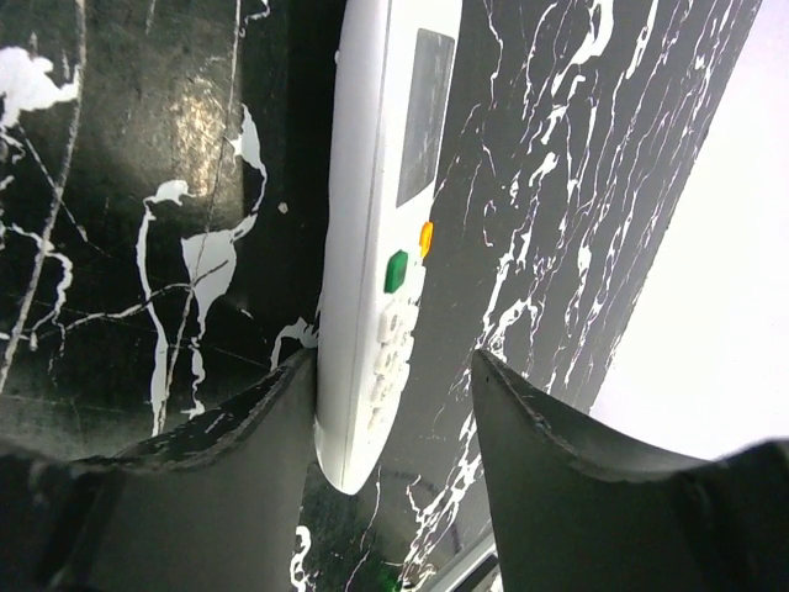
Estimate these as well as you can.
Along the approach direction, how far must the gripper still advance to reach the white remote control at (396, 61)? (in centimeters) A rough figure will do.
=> 3
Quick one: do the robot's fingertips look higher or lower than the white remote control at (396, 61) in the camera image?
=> lower
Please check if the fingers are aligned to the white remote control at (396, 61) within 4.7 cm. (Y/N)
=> N
